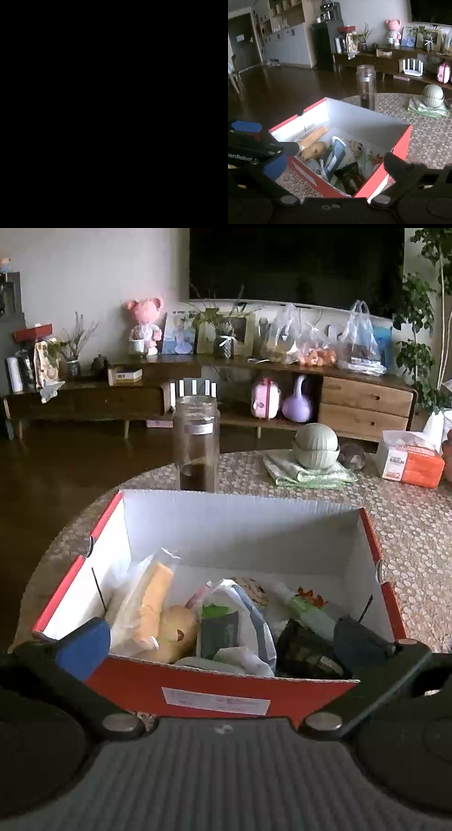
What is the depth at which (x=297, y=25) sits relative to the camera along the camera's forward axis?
9.174 feet

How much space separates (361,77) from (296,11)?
3365 mm

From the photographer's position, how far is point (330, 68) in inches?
109.03

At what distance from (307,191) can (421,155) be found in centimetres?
31.1

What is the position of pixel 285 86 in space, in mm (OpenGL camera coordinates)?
(-947, 449, -2607)

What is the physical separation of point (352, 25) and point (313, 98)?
1447mm

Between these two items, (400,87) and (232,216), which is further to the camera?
(400,87)

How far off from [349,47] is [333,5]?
2.809 feet

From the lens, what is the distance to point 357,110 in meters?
0.428

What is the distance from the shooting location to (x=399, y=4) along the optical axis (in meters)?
1.651

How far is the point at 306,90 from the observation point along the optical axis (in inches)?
89.03

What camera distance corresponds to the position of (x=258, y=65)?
15.317ft

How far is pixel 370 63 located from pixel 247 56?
418.8 centimetres

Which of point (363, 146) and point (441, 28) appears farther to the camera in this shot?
point (441, 28)

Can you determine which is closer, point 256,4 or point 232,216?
point 232,216

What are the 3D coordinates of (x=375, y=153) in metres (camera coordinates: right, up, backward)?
(0.095, -0.112, -0.411)

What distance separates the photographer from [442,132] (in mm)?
440

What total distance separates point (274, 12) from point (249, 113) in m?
3.066

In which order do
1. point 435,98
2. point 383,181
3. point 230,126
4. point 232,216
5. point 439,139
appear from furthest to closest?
1. point 435,98
2. point 439,139
3. point 383,181
4. point 230,126
5. point 232,216

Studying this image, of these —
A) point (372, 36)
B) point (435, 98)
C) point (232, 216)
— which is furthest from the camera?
point (372, 36)

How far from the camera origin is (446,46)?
1.330 meters

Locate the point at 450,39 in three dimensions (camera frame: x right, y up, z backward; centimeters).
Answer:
(117.0, 76.8, -124.1)

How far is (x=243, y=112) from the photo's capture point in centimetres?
199.9
